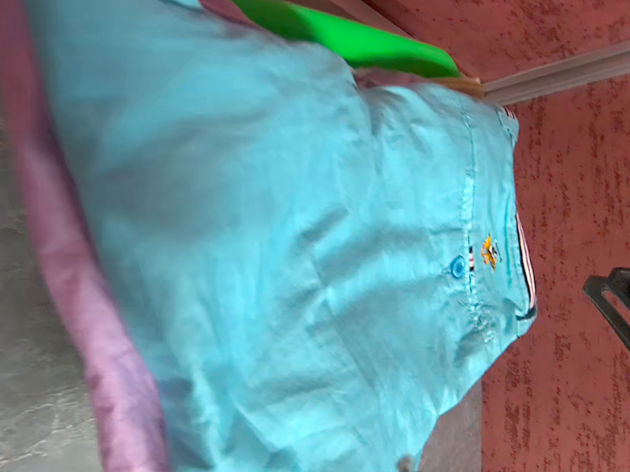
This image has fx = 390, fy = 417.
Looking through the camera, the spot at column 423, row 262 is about 0.27 m away.
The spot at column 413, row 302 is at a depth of 0.25 m.
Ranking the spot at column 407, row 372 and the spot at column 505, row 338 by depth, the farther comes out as the spot at column 505, row 338.
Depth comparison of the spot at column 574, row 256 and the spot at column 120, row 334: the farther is the spot at column 574, row 256.
